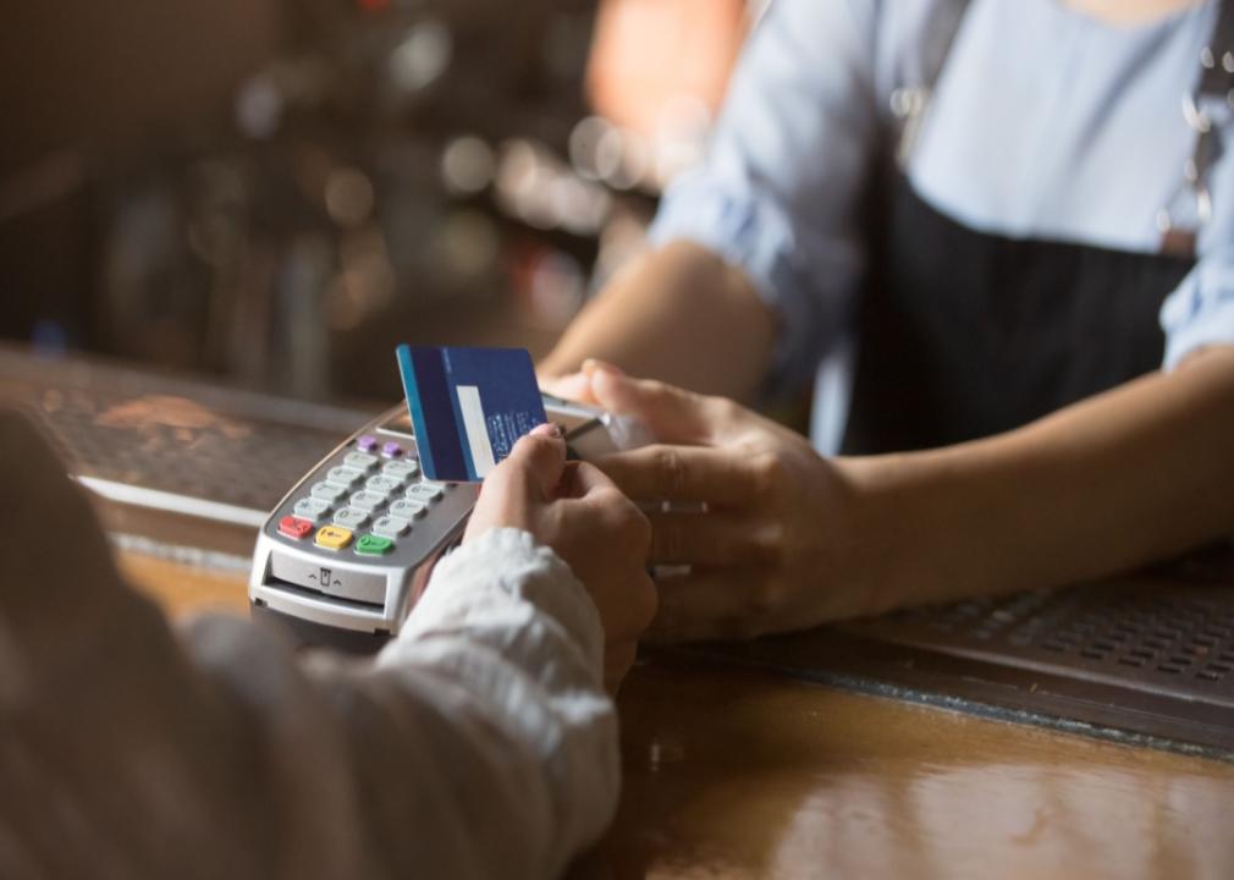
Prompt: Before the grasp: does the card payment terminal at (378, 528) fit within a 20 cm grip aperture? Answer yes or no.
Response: yes

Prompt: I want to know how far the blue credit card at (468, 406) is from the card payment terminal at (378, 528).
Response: They're about 7.2 cm apart.

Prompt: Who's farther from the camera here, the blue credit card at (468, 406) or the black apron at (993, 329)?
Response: I'd go with the black apron.

